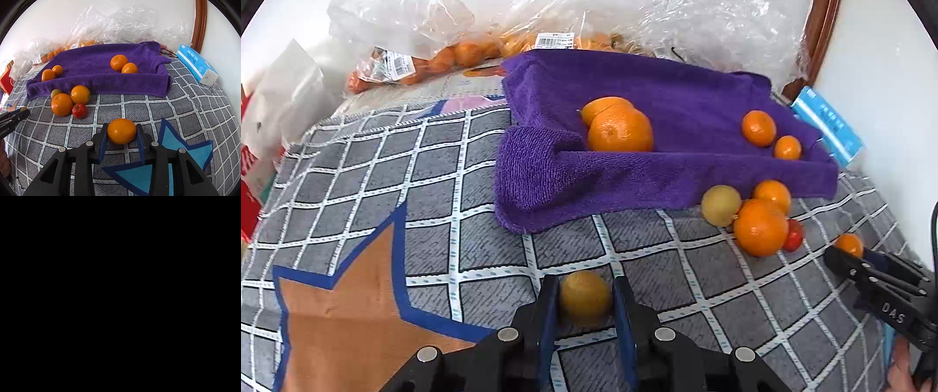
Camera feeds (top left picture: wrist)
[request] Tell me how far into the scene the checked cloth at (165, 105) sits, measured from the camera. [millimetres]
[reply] About 148mm.
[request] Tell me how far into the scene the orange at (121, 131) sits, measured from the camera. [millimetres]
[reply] About 95mm.
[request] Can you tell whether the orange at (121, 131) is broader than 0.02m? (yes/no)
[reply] yes
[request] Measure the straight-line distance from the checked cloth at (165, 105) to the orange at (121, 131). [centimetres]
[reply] Somewhere around 9.5cm.
